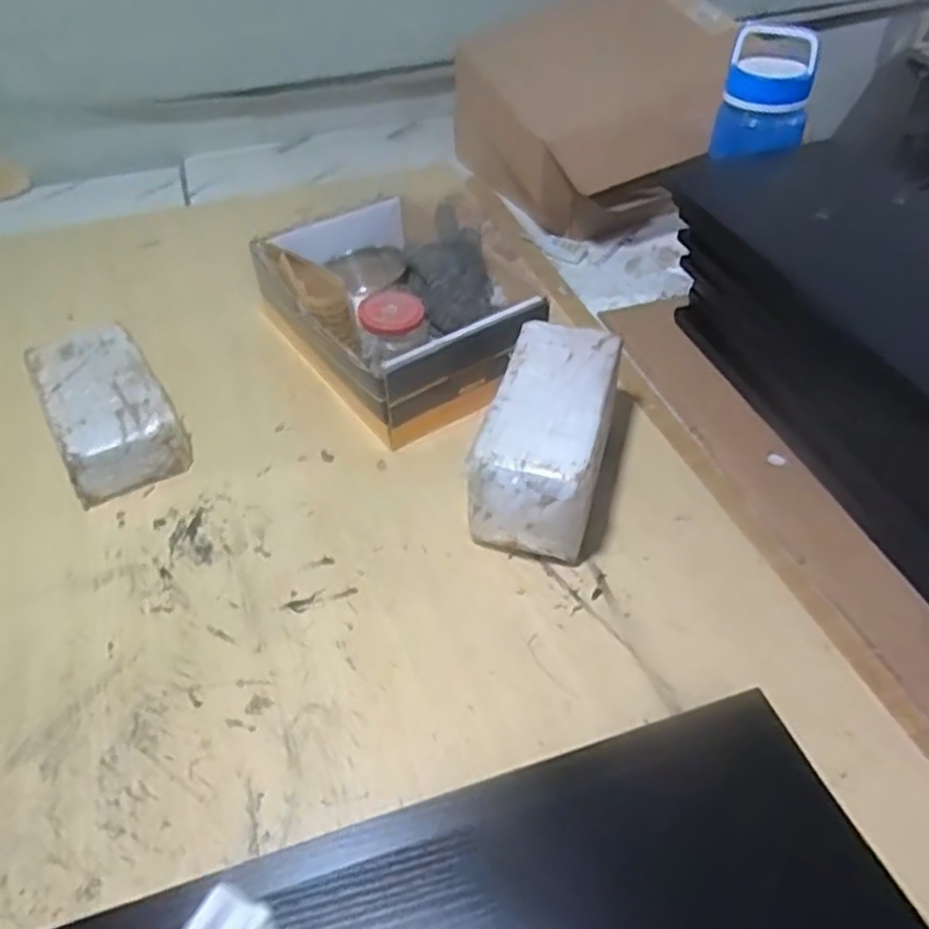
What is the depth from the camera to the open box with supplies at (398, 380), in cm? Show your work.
Opposite edges: (292, 228), (476, 410)
True size across the view ≈ 28.4 cm
Size in pixels = √((476 − 292)² + (410 − 228)²) = 259 px
Focal length ≈ 770 px
Distance from the camera = focal length × true size / size in pixels = 770 × 28.4 / 259 = 84.4 cm
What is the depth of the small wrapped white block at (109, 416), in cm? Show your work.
Opposite edges: (80, 331), (140, 487)
True size across the view ≈ 17.0 cm
Size in pixels = √((140 − 80)² + (487 − 331)²) = 167 px
Distance from the camera = focal length × true size / size in pixels = 770 × 17.0 / 167 = 78.4 cm
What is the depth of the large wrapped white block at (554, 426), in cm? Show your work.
Opposite edges: (568, 326), (514, 551)
True size across the view ≈ 21.3 cm
Size in pixels = √((568 − 514)² + (551 − 326)²) = 231 px
Distance from the camera = focal length × true size / size in pixels = 770 × 21.3 / 231 = 71.0 cm
